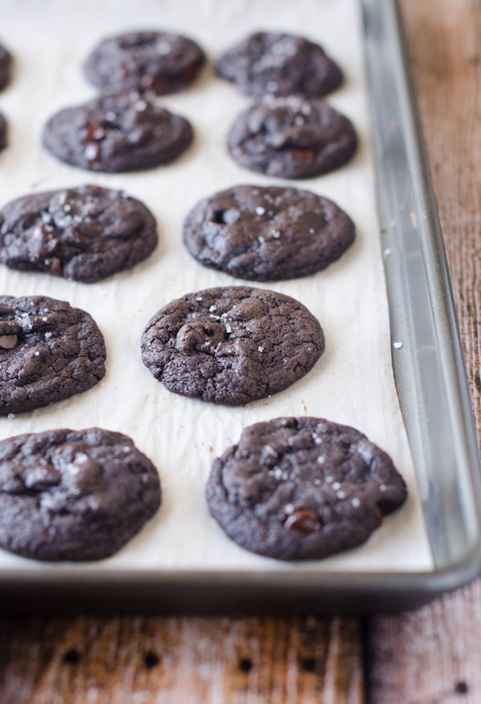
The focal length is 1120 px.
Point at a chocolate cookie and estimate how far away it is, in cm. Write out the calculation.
Position in the image: (303, 488)
Edges: (207, 493), (404, 483)
Size in the image = sqrt((404 - 207)^2 + (493 - 483)^2) = 197 px
True size ≈ 7.4 cm
Distance = focal length * true size / size in the image = 1120 * 7.4 / 197 = 42.1 cm
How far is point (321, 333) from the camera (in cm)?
48.7
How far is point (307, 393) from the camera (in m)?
0.471
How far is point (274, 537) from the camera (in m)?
0.407
